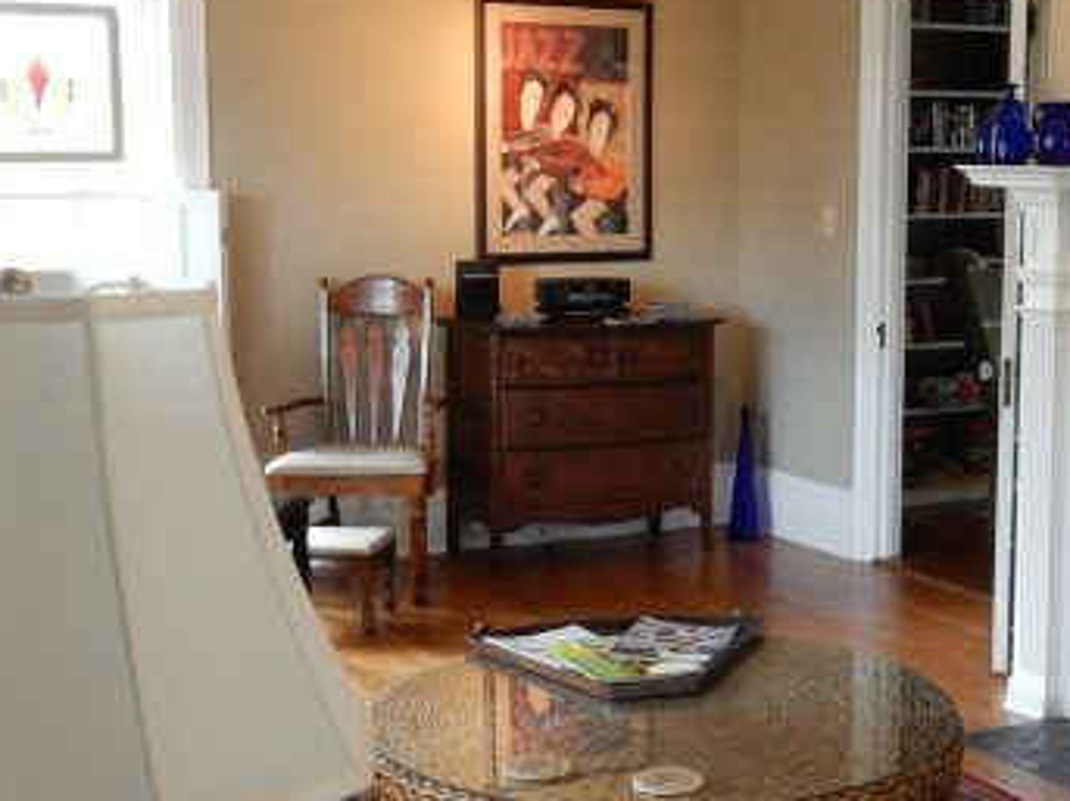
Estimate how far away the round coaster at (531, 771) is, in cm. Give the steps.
Edge pixels: (500, 768), (572, 768)
True size ≈ 11.5 cm
Size in the image = 572 - 500 = 72 px
Focal length ≈ 1770 px
Distance = focal length · true size / size in the image = 1770 · 11.5 / 72 = 282.7 cm
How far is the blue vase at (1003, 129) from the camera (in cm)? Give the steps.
Edge pixels: (1010, 84), (1010, 166)
True size ≈ 20.3 cm
Size in the image = 166 - 84 = 82 px
Distance = focal length · true size / size in the image = 1770 · 20.3 / 82 = 438.2 cm
